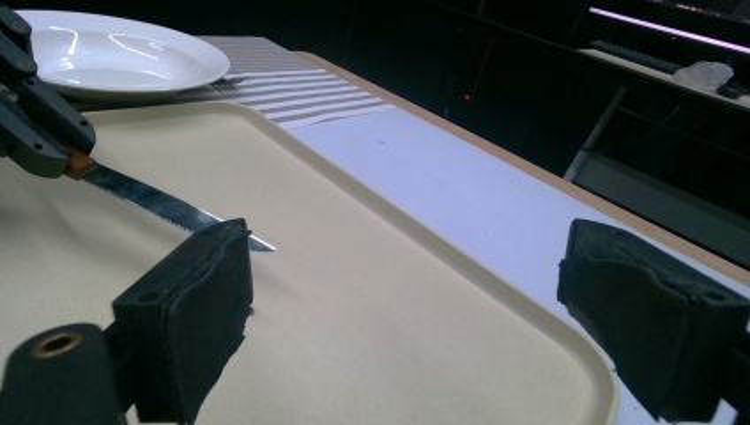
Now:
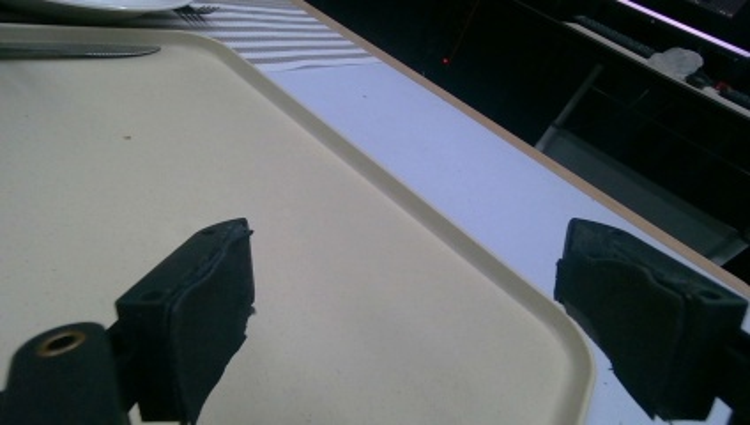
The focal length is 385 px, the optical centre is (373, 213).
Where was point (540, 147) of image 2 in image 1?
[570, 174]
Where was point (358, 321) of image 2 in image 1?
[375, 352]
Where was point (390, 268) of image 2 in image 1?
[406, 301]
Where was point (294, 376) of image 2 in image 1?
[315, 404]
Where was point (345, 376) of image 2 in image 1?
[364, 404]
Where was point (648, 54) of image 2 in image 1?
[672, 70]
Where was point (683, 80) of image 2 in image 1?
[714, 92]
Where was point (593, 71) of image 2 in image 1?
[617, 93]
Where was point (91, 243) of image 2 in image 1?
hidden
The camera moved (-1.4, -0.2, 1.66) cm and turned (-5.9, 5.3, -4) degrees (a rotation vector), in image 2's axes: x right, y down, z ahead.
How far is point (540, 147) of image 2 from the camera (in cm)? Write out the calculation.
Match in image 1: (570, 174)
Lens distortion: small
Without the rotation = (570, 174) rotated by (5.9, -5.3, 4) degrees = (533, 148)
Disparity in x = 533 - 540 = -7 px, too small to triangulate
Estimated depth ≈ 162.7 cm
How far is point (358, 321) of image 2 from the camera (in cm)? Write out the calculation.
Match in image 1: (375, 352)
Lens distortion: small
Without the rotation = (375, 352) rotated by (5.9, -5.3, 4) degrees = (332, 308)
Disparity in x = 332 - 358 = -26 px
Pixels from centre = 332 - 373 = -41 px
Depth = (focal length * move right - pixels from centre * move ahead) / disparity = (385 * (-1.4) - (-41) * 1.66) / (-26) = (-539 - (-68.06)) / (-26) = -470.94 / (-26) = 18.1 cm
